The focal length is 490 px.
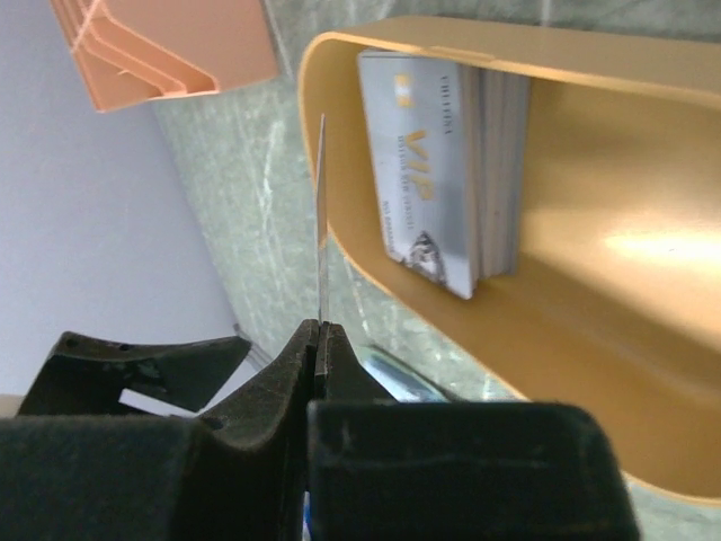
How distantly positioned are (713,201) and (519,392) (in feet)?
0.249

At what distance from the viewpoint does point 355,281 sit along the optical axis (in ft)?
1.126

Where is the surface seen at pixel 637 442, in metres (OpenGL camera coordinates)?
(0.077, -0.048, -0.139)

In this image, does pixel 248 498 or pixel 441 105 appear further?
pixel 441 105

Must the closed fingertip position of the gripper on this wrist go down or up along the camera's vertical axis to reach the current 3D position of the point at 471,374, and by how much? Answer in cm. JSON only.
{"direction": "down", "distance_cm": 3.7}

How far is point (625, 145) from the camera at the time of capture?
141 millimetres

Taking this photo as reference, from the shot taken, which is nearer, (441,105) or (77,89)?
(441,105)

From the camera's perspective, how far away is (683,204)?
5.32 inches

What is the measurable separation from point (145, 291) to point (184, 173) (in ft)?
0.677

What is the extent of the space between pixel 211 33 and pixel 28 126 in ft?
1.755

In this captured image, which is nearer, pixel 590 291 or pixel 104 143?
pixel 590 291

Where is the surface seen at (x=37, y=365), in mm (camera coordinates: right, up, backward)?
(-481, -142, -706)

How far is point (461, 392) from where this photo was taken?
0.280m

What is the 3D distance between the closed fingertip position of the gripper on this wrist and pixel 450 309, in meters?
0.063

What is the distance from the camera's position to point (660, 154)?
0.134 meters

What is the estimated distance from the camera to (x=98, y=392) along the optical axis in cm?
30.3

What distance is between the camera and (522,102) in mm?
159

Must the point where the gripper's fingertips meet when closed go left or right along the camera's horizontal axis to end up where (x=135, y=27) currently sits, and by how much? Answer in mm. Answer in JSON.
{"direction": "left", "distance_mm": 111}

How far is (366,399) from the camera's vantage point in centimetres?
8.2

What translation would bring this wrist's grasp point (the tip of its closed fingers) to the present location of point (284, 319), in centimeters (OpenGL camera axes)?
(-7.6, -3.8, -40.5)

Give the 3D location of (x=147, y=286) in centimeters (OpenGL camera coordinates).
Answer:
(-34.1, -2.6, -76.7)

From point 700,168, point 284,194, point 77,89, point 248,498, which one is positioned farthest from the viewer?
point 77,89

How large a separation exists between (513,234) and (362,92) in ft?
0.286

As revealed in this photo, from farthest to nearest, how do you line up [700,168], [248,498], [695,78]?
[700,168]
[695,78]
[248,498]

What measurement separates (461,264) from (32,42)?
0.743m

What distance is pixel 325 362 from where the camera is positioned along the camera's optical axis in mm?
102

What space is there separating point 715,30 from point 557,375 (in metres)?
0.103
